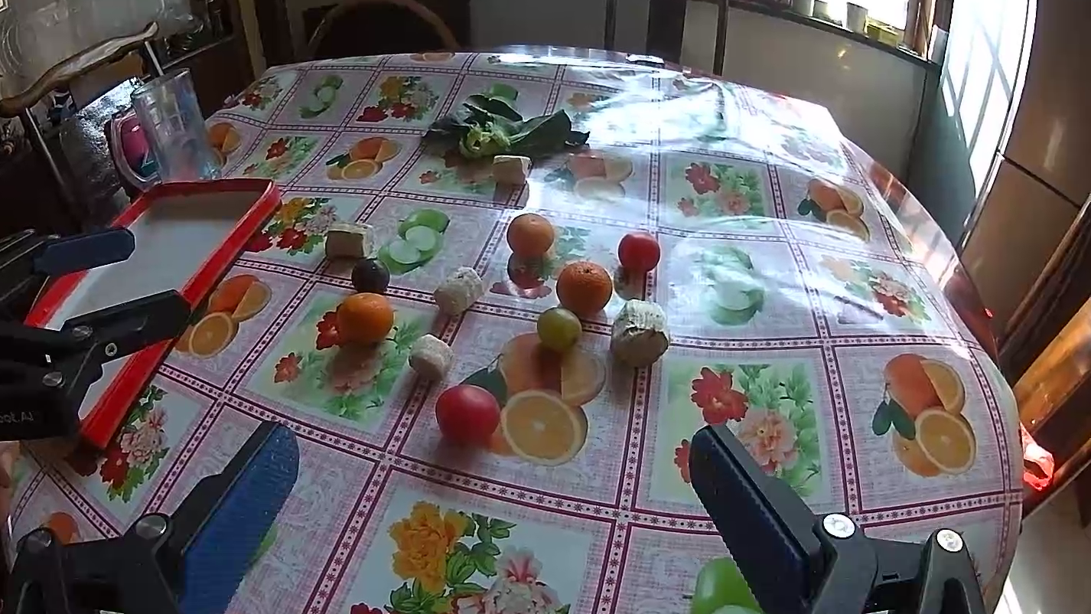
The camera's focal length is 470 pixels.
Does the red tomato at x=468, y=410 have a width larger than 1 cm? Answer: yes
